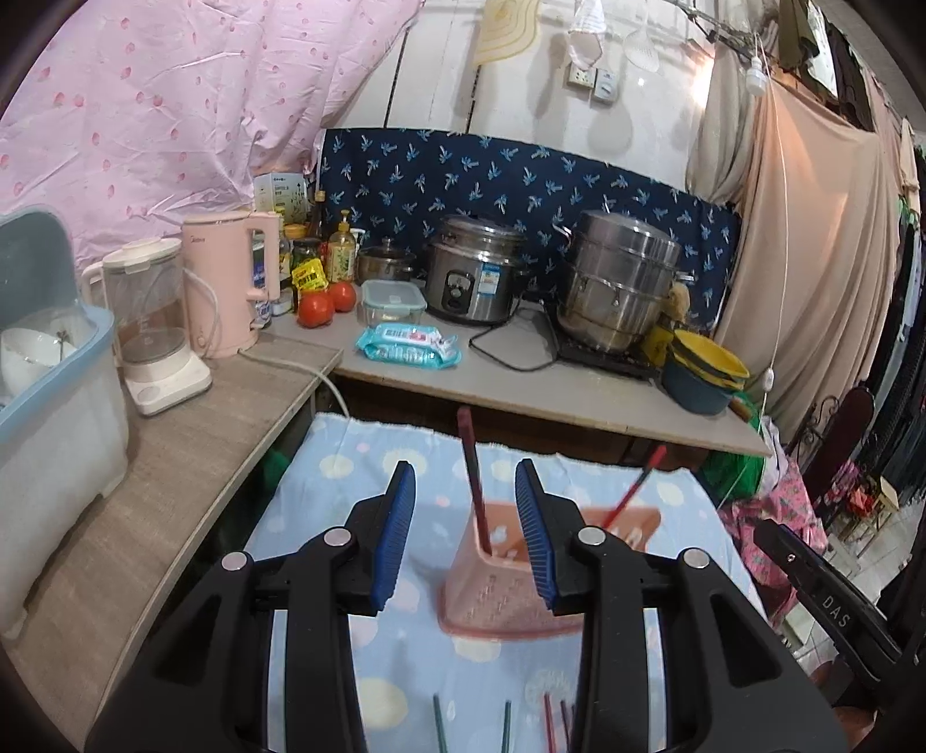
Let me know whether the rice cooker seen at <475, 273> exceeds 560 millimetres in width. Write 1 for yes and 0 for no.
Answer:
0
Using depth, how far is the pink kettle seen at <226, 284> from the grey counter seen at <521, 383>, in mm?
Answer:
Approximately 582 millimetres.
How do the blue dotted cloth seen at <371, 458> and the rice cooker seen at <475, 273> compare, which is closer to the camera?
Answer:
The blue dotted cloth, by the look of it.
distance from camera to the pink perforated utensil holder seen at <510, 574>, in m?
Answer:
Estimated at 0.222 metres.
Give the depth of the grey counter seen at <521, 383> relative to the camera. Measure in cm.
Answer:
About 71.0 centimetres.
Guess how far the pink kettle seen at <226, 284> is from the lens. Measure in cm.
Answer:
48.1 centimetres.
